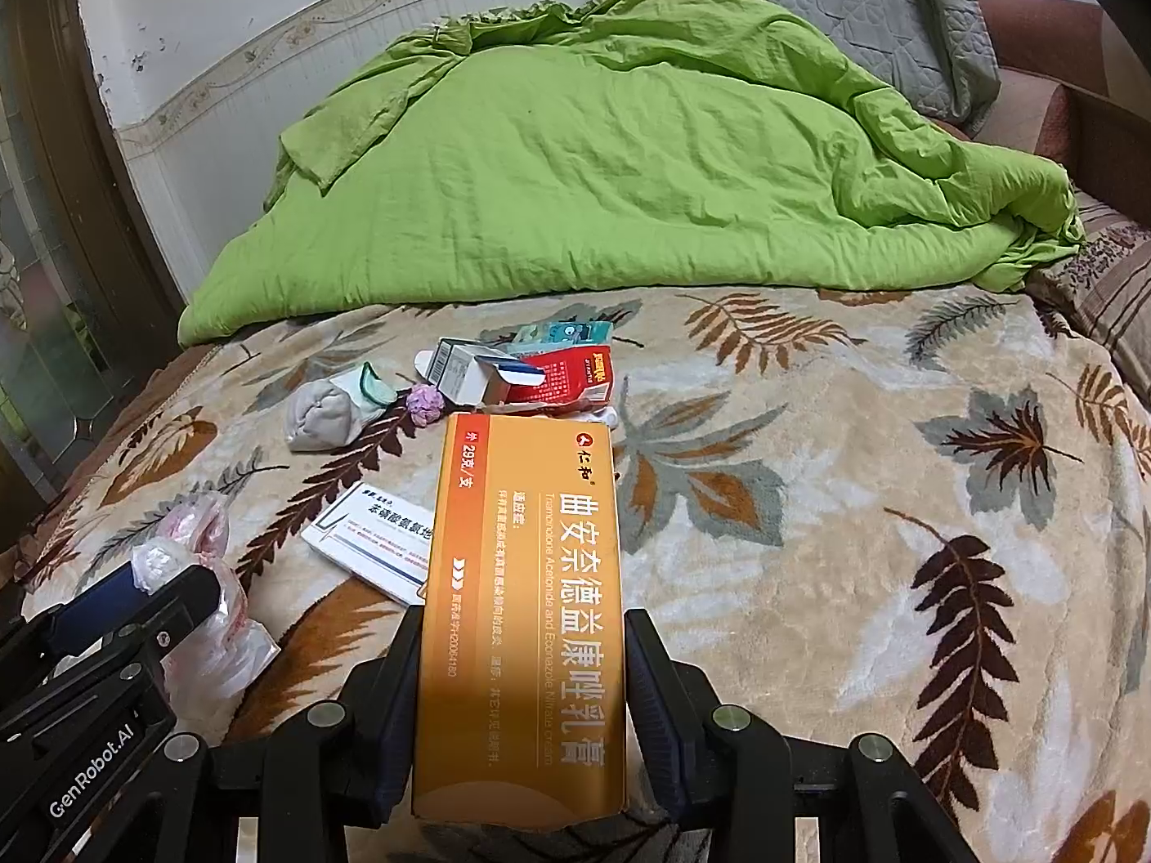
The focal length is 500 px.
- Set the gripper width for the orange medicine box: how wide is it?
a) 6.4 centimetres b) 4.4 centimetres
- b)
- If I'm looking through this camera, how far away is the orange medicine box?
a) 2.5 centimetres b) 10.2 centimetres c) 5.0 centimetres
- b)
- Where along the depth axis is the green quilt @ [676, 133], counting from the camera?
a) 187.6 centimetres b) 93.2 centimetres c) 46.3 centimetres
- c)
